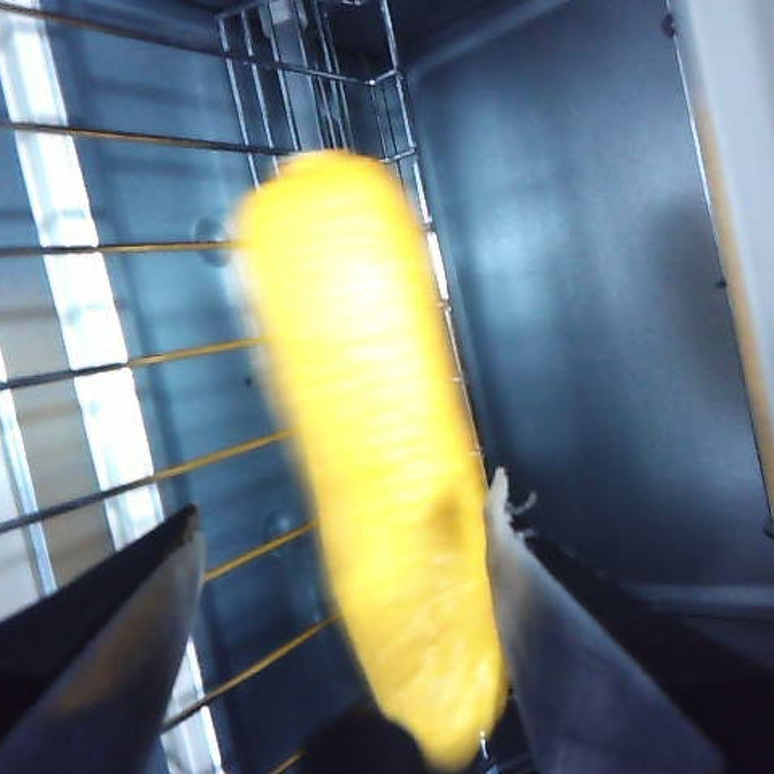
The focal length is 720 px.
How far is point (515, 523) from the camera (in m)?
0.121
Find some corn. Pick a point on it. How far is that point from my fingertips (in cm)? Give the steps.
Where the fingertips would meet: at (349, 524), depth: about 13.4 cm
Corn: at (378, 486), depth: about 15.5 cm
Forward = object depth - fingertip depth = 15.5 - 13.4 = 2.1 cm
Right of the fingertips: about 0.6 cm
Down from the fingertips: about -0.4 cm
Distance = sqrt(forward^2 + right^2 + down^2) = sqrt(2.1^2 + 0.6^2 + (-0.4)^2) = 2.2 cm
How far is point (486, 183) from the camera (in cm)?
30.8
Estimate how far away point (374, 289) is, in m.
0.166
